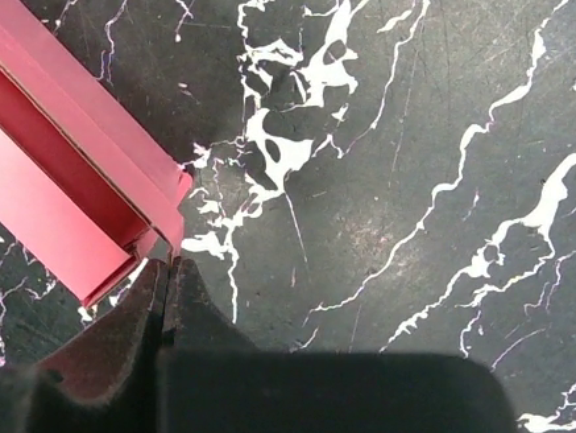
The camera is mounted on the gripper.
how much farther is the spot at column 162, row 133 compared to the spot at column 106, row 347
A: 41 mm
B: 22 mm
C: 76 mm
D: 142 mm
D: 142 mm

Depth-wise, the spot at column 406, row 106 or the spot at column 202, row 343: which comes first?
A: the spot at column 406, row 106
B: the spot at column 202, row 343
B: the spot at column 202, row 343

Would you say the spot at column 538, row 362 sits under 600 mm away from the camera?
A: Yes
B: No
A: Yes

